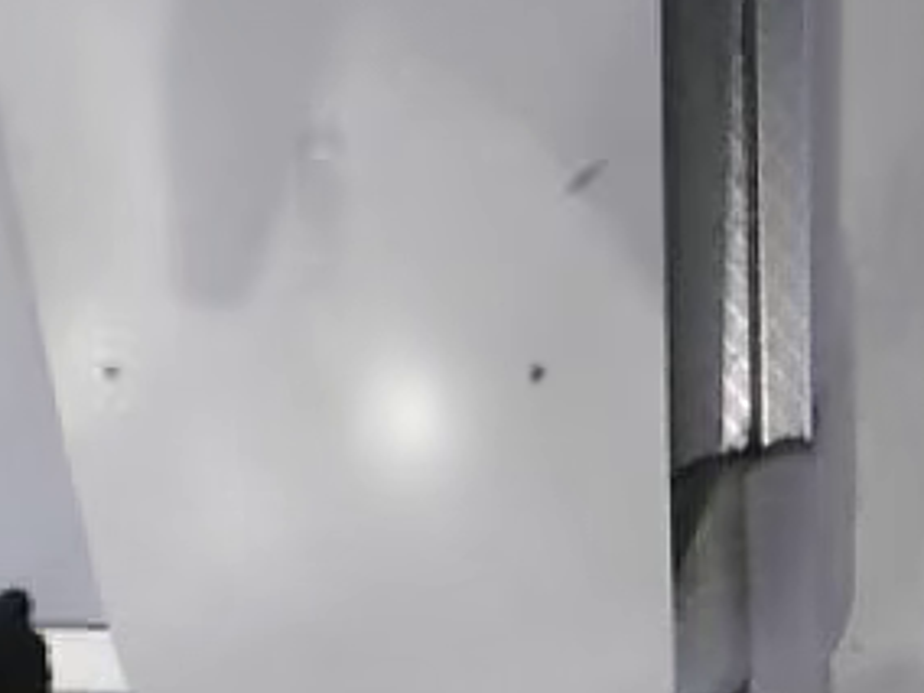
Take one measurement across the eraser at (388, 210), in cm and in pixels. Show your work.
Actual size ≈ 6.1 cm
Opposite edges: (23, 216), (661, 206)
Apparent size = √((661 − 23)² + (216 − 206)²) = 638 px
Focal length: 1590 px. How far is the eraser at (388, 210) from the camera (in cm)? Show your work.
Distance = focal length × actual size / apparent size = 1590 × 6.1 / 638 = 15.2 cm
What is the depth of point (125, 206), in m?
0.152
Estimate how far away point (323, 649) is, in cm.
17.2
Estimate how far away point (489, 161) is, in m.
0.144
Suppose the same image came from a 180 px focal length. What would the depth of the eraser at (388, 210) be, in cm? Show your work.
Distance = focal length × actual size / apparent size = 180 × 6.1 / 638 = 1.7 cm
